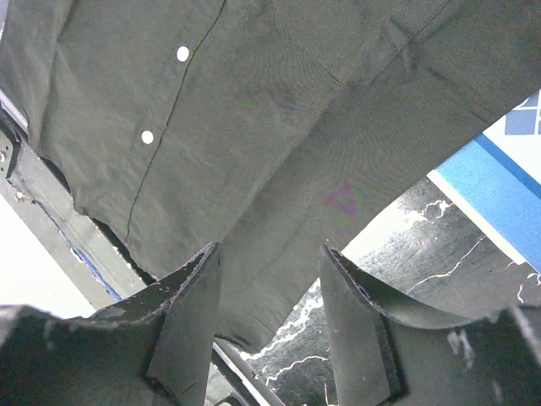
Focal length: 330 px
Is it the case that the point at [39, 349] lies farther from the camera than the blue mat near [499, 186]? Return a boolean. false
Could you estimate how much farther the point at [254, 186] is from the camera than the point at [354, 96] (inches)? 2 inches
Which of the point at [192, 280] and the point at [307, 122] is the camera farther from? the point at [307, 122]
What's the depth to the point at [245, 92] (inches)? 10 inches
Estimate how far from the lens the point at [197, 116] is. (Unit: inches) 11 inches
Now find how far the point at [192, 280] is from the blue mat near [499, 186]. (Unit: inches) 8 inches
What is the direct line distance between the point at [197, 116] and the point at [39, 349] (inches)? 11 inches
